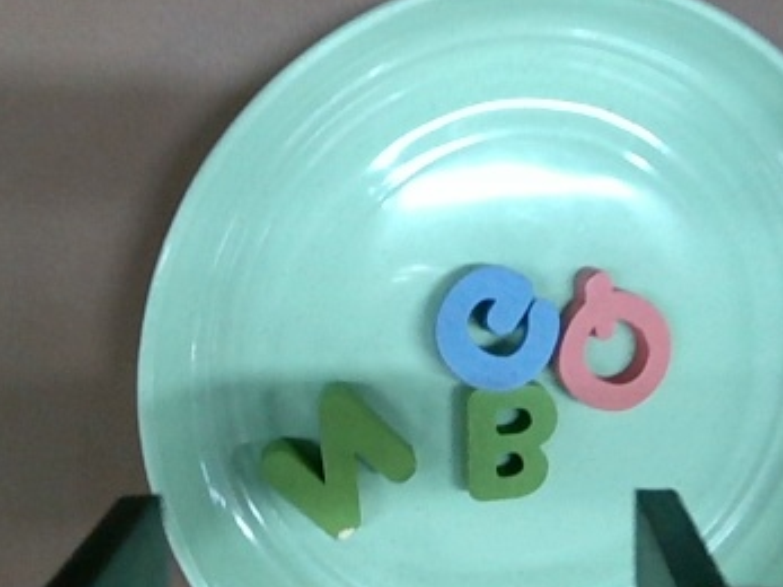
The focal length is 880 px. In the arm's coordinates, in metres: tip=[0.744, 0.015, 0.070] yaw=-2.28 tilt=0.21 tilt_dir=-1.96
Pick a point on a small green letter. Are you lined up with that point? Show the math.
Small green letter: pixel (504, 445)
Spot straight below the gripper: (368, 425)
Offset right in the picture ≈ 0.035 m
Offset up in the picture ≈ -0.008 m
Picture right, in the arm's axes = (cos(yaw), sin(yaw)) = (cos(-2.28), sin(-2.28)) = (-0.651, -0.759)
Picture up, in the arm's axes = (-sin(yaw), cos(yaw)) = (0.759, -0.651)
Move = offset right × picture right + offset up × picture up = 0.035 × (-0.651, -0.759) + (-0.008) × (0.759, -0.651) = (-0.029, -0.021) m
Target = tip + move = (0.744, 0.015) + (-0.029, -0.021) = (0.715, -0.006) m
Distance to move = √((-0.029)² + (-0.021)²) = 0.036 m
Lined up (within 0.02 m)? 0.036 ≥ 0.02, so no
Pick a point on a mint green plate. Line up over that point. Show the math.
Mint green plate: pixel (538, 123)
Spot straight below the gripper: (368, 425)
Offset right in the picture ≈ 0.045 m
Offset up in the picture ≈ 0.075 m
Picture right, in the arm's axes = (cos(yaw), sin(yaw)) = (cos(-2.28), sin(-2.28)) = (-0.651, -0.759)
Picture up, in the arm's axes = (-sin(yaw), cos(yaw)) = (0.759, -0.651)
Move = offset right × picture right + offset up × picture up = 0.045 × (-0.651, -0.759) + 0.075 × (0.759, -0.651) = (0.028, -0.083) m
Target = tip + move = (0.744, 0.015) + (0.028, -0.083) = (0.772, -0.068) m
Distance to move = √(0.028² + (-0.083)²) = 0.088 m
Lined up to begin with (within 0.02 m)? 0.088 ≥ 0.02, so no
